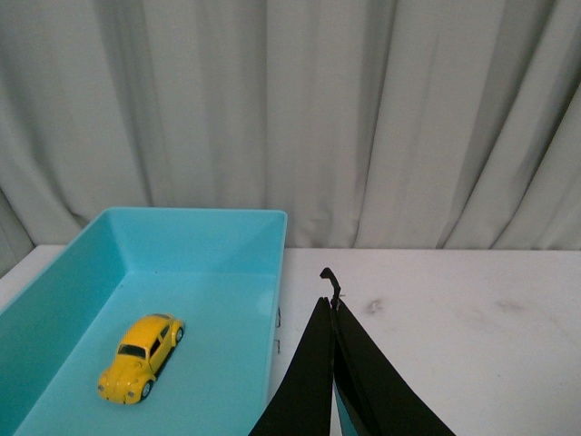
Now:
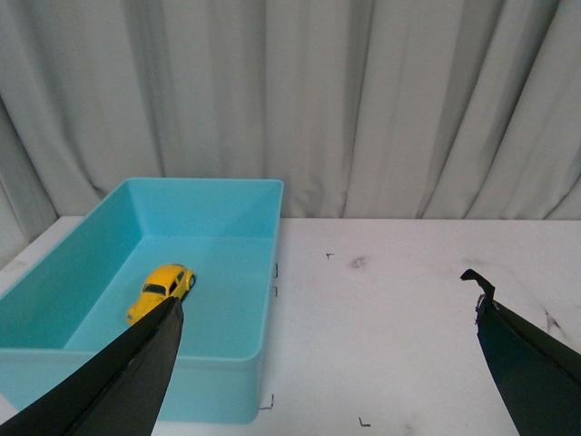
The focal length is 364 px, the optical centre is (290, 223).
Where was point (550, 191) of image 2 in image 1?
out of view
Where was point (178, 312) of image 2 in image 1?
on the gripper
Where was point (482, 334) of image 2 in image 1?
on the gripper
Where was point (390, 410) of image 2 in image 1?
out of view
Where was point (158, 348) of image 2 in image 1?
on the gripper
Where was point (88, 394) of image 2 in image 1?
on the gripper
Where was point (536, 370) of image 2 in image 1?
on the gripper
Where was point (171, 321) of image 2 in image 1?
on the gripper
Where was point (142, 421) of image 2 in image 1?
on the gripper
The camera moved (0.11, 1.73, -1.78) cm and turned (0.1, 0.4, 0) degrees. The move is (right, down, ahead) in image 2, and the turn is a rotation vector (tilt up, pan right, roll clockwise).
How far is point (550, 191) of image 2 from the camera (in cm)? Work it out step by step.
Match in image 1: out of view, so can't triangulate
Depth: about 54.1 cm
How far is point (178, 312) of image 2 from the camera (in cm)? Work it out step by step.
Match in image 1: it moves with the camera, so can't triangulate
Depth: about 10.0 cm
